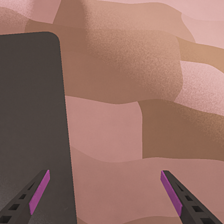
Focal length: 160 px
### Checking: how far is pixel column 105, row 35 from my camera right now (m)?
Somewhere near 0.199 m.

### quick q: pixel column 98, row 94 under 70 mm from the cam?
no

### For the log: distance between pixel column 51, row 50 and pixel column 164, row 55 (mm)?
Around 130 mm.

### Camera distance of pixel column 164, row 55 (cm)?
Close to 19.8 cm.

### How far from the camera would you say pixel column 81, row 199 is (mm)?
132 mm from the camera.

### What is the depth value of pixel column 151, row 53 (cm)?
It's 19.6 cm away.

